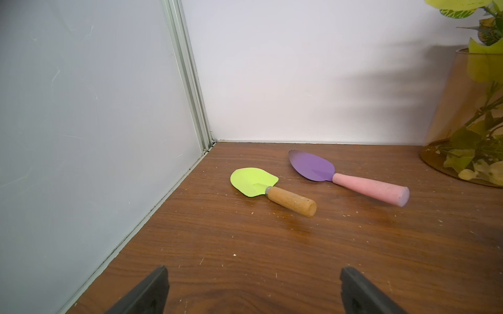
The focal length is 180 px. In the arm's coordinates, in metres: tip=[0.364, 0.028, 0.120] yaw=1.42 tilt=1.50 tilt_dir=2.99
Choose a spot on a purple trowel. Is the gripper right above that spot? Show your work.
Purple trowel: pixel (310, 165)
Going straight down, the gripper lands: below the image
Offset right in the image ≈ 0.111 m
Offset up in the image ≈ 0.256 m
Image right, in the arm's axes = (cos(yaw), sin(yaw)) = (cos(1.42), sin(1.42)) = (0.150, 0.989)
Image up, in the arm's axes = (-sin(yaw), cos(yaw)) = (-0.989, 0.150)
Move = offset right × image right + offset up × image up = 0.111 × (0.150, 0.989) + 0.256 × (-0.989, 0.150) = (-0.237, 0.148) m
New position = tip + move = (0.364, 0.028) + (-0.237, 0.148) = (0.127, 0.176) m
Length of the move = √((-0.237)² + 0.148²) = 0.279 m
Lined up (within 0.02 m)? 0.279 ≥ 0.02, so no
